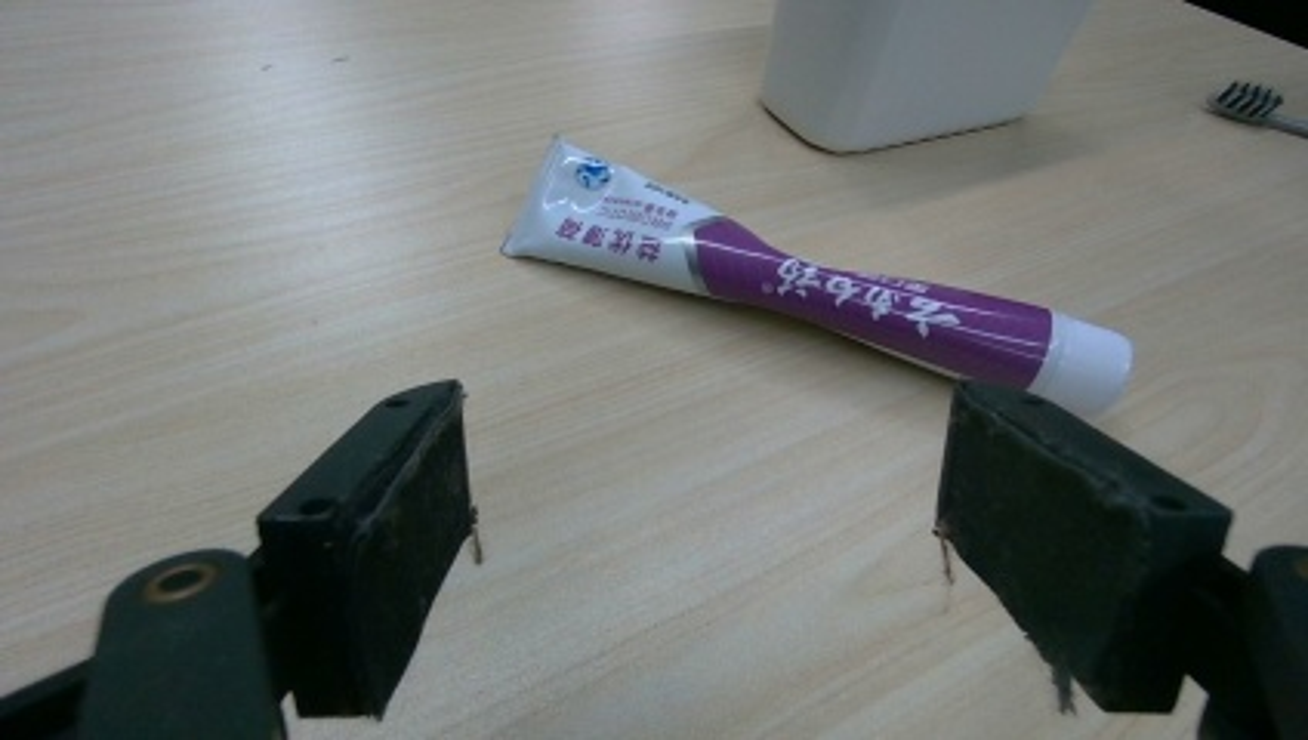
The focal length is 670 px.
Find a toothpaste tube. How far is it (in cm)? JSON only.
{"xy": [803, 285], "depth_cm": 20.2}
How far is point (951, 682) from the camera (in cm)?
14.6
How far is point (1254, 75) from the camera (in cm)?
44.7
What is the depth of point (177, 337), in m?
0.196
